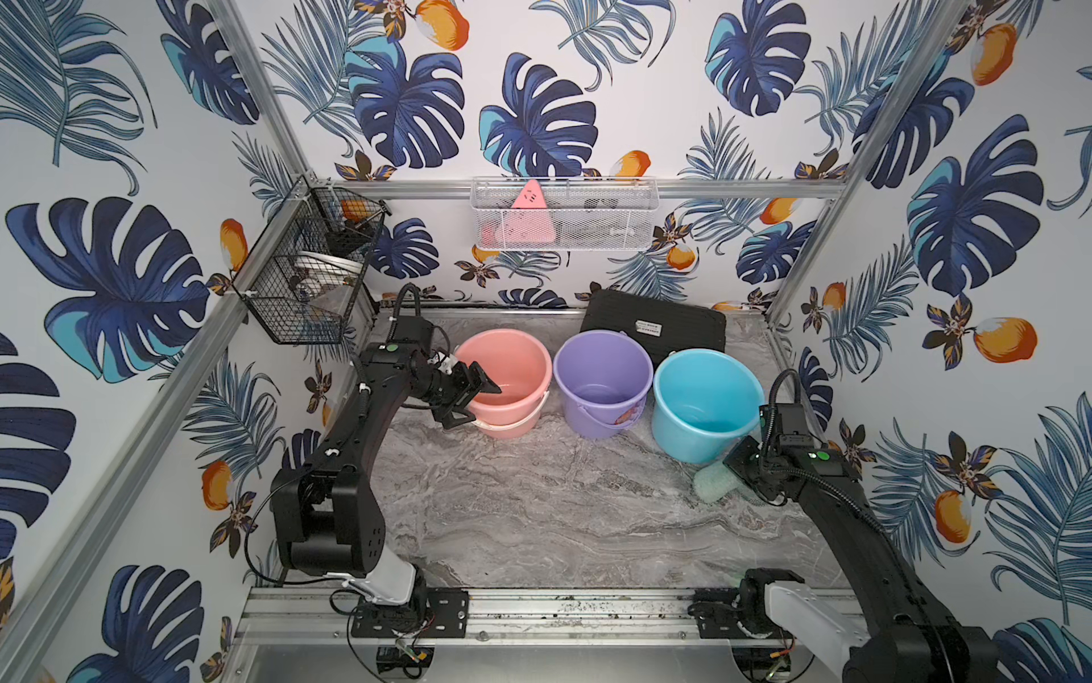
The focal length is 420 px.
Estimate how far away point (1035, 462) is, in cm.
57.7
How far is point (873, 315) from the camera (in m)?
0.885
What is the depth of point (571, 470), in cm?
93.7
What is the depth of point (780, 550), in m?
0.832
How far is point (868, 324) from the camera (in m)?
0.903
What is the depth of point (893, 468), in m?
0.829
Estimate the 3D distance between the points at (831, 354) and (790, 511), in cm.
39.7
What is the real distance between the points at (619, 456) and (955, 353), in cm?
61.6
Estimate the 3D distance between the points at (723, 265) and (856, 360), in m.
0.389
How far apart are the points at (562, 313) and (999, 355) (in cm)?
92.1
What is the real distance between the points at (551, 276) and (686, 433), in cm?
59.3
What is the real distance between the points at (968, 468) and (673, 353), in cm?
50.3
